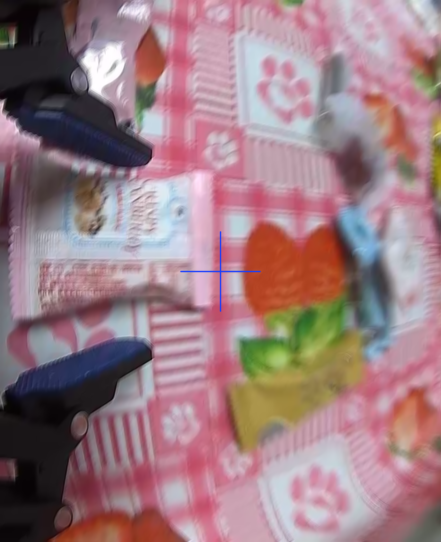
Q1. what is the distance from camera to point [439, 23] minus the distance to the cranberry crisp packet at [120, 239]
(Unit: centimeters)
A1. 29.1 cm

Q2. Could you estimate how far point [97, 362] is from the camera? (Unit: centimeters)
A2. 9.1 cm

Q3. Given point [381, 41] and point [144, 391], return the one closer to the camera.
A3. point [144, 391]

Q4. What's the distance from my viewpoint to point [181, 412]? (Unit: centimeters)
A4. 14.2 cm

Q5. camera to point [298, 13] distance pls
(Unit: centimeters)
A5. 19.4 cm

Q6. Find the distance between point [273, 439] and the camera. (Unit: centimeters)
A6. 15.8 cm

